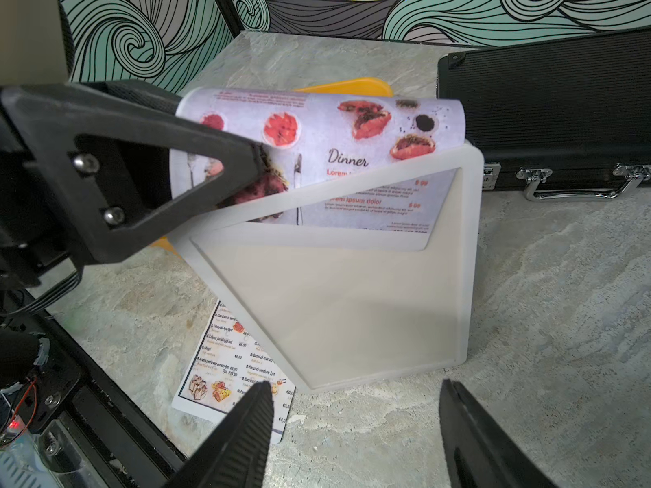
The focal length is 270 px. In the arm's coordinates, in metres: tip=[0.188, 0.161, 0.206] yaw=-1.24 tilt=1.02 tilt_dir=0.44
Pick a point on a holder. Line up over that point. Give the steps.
Holder: pixel (353, 316)
Going straight down, the gripper lands at: (386, 413)
Offset right in the picture ≈ -0.014 m
Offset up in the picture ≈ 0.055 m
Picture right, in the arm's axes = (cos(yaw), sin(yaw)) = (cos(-1.24), sin(-1.24)) = (0.325, -0.946)
Picture up, in the arm's axes = (-sin(yaw), cos(yaw)) = (0.946, 0.325)
Move = offset right × picture right + offset up × picture up = -0.014 × (0.325, -0.946) + 0.055 × (0.946, 0.325) = (0.047, 0.031) m
Goal = tip + move = (0.188, 0.161) + (0.047, 0.031) = (0.235, 0.192) m
Length of the move = √(0.047² + 0.031²) = 0.056 m
Already lined up (within 0.02 m)? 0.056 ≥ 0.02, so no
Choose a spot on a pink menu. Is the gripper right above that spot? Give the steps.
Pink menu: pixel (333, 127)
Going straight down, the gripper lands at: (386, 413)
Offset right in the picture ≈ -0.005 m
Offset up in the picture ≈ 0.105 m
Picture right, in the arm's axes = (cos(yaw), sin(yaw)) = (cos(-1.24), sin(-1.24)) = (0.325, -0.946)
Picture up, in the arm's axes = (-sin(yaw), cos(yaw)) = (0.946, 0.325)
Move = offset right × picture right + offset up × picture up = -0.005 × (0.325, -0.946) + 0.105 × (0.946, 0.325) = (0.098, 0.039) m
Goal = tip + move = (0.188, 0.161) + (0.098, 0.039) = (0.286, 0.200) m
Length of the move = √(0.098² + 0.039²) = 0.105 m
Lined up (within 0.02 m)? 0.105 ≥ 0.02, so no
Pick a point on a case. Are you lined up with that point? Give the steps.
Case: pixel (586, 105)
Going straight down, the gripper lands at: (386, 413)
Offset right in the picture ≈ 0.254 m
Offset up in the picture ≈ 0.287 m
Picture right, in the arm's axes = (cos(yaw), sin(yaw)) = (cos(-1.24), sin(-1.24)) = (0.325, -0.946)
Picture up, in the arm's axes = (-sin(yaw), cos(yaw)) = (0.946, 0.325)
Move = offset right × picture right + offset up × picture up = 0.254 × (0.325, -0.946) + 0.287 × (0.946, 0.325) = (0.354, -0.147) m
Goal = tip + move = (0.188, 0.161) + (0.354, -0.147) = (0.542, 0.014) m
Length of the move = √(0.354² + (-0.147)²) = 0.383 m
Lined up (within 0.02 m)? 0.383 ≥ 0.02, so no
